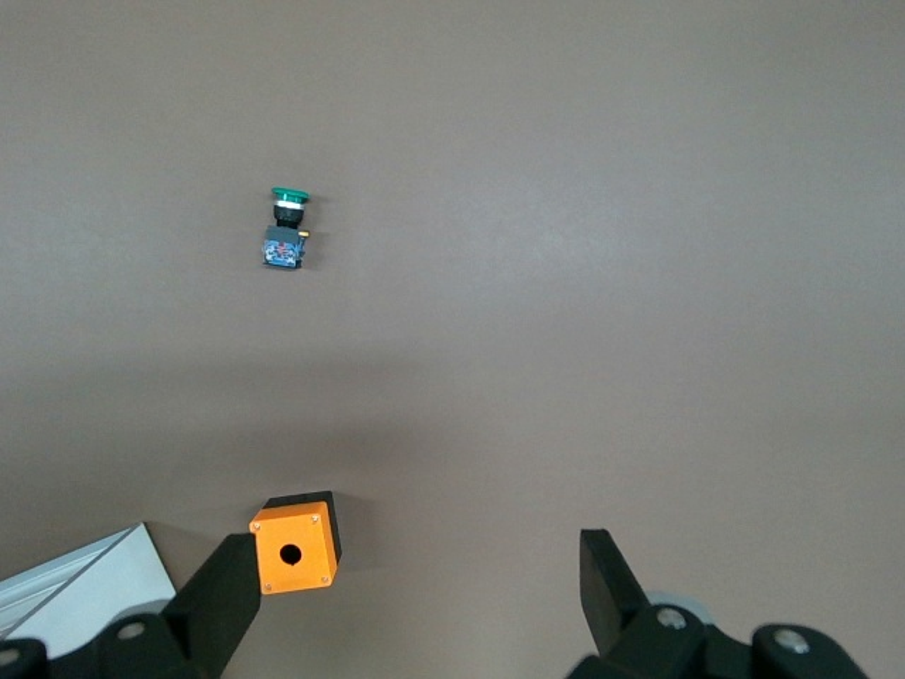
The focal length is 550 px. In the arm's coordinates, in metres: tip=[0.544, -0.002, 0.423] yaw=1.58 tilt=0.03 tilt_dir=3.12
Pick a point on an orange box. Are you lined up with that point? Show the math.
Orange box: pixel (297, 536)
Where the gripper would land: (442, 362)
Gap right in the picture ≈ -0.147 m
Gap up in the picture ≈ -0.166 m
Picture right, in the arm's axes = (cos(yaw), sin(yaw)) = (cos(1.58), sin(1.58)) = (-0.009, 1.000)
Picture up, in the arm's axes = (-sin(yaw), cos(yaw)) = (-1.000, -0.009)
Move = gap right * picture right + gap up * picture up = -0.147 * (-0.009, 1.000) + (-0.166) * (-1.000, -0.009) = (0.167, -0.146) m
Target = tip + move = (0.544, -0.002) + (0.167, -0.146) = (0.711, -0.148) m
Length of the move = sqrt(0.167^2 + (-0.146)^2) = 0.222 m
Lined up (within 0.02 m)? 0.222 >= 0.02, so no
